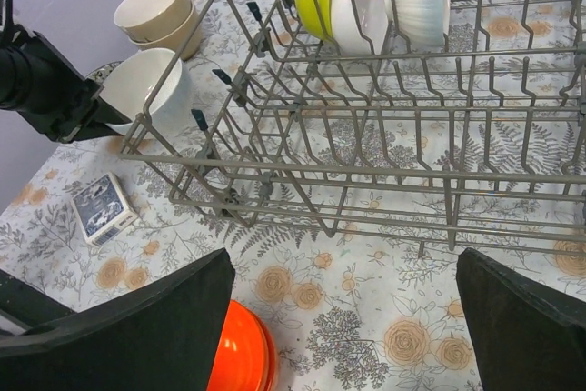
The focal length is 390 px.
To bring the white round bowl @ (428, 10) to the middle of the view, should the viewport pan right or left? right
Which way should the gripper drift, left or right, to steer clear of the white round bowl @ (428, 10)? left
